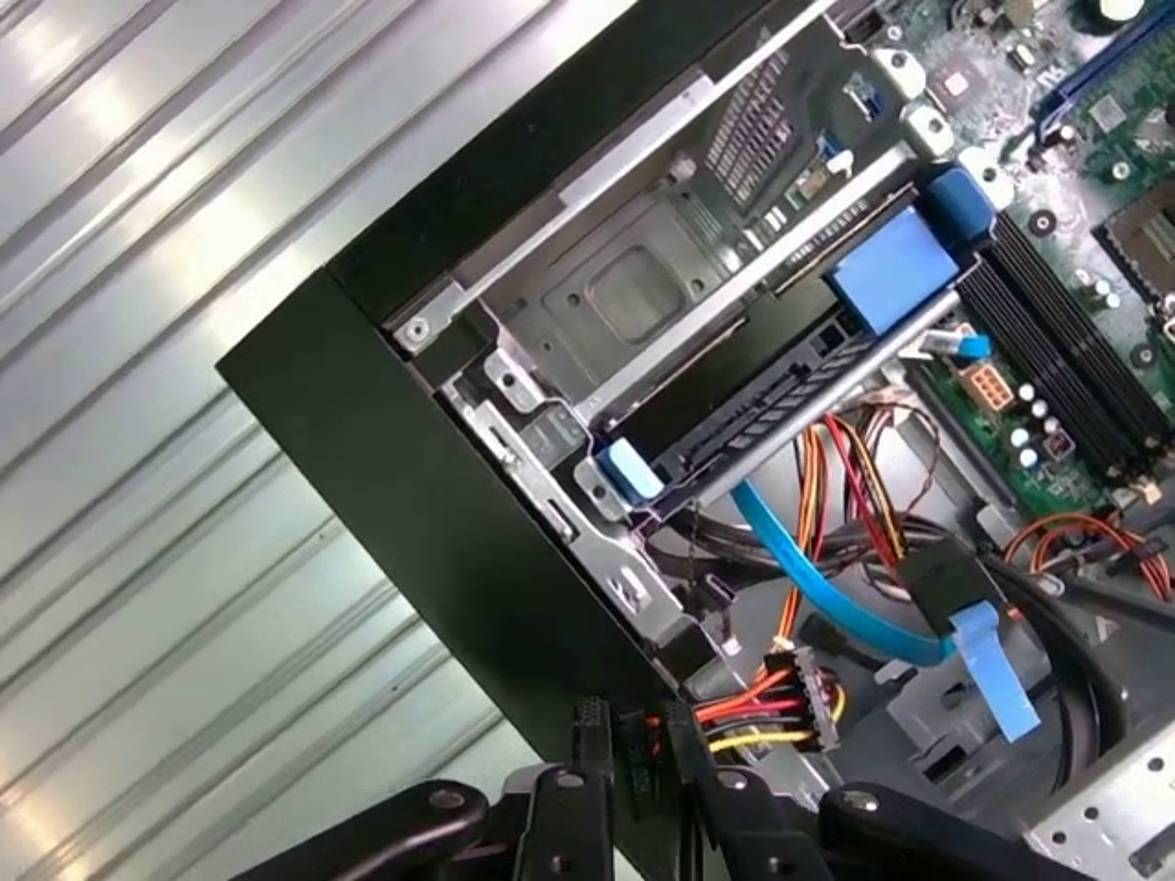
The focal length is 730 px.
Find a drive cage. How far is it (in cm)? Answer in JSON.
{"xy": [623, 303], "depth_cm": 33.6}
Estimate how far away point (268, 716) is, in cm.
34.9
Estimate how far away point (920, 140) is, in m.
0.178
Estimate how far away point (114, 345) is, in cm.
34.2
